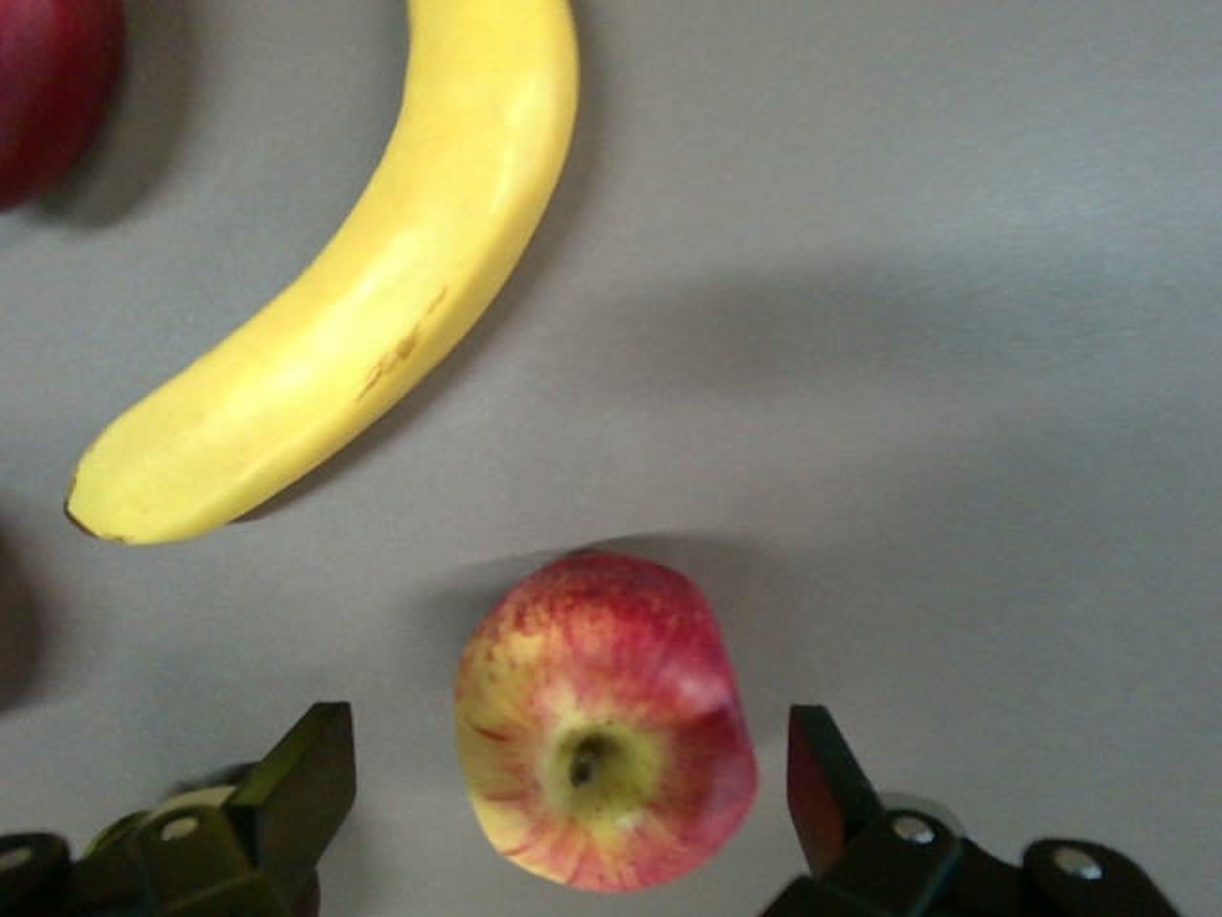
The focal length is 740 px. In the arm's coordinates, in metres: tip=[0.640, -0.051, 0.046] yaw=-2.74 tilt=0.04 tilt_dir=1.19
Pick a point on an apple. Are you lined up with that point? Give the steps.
Apple: at (604, 721)
Where the gripper would land: (570, 746)
Gap right in the image ~ 0.008 m
Gap up in the image ~ 0.012 m
Image right, in the arm's axes = (cos(yaw), sin(yaw)) = (cos(-2.74), sin(-2.74)) = (-0.920, -0.391)
Image up, in the arm's axes = (-sin(yaw), cos(yaw)) = (0.391, -0.920)
Move = gap right * image right + gap up * image up = 0.008 * (-0.920, -0.391) + 0.012 * (0.391, -0.920) = (-0.003, -0.014) m
Goal = tip + move = (0.640, -0.051) + (-0.003, -0.014) = (0.637, -0.065) m
Distance to move = sqrt((-0.003)**2 + (-0.014)**2) = 0.014 m
Lined up (within 0.02 m)? 0.014 < 0.02, so yes
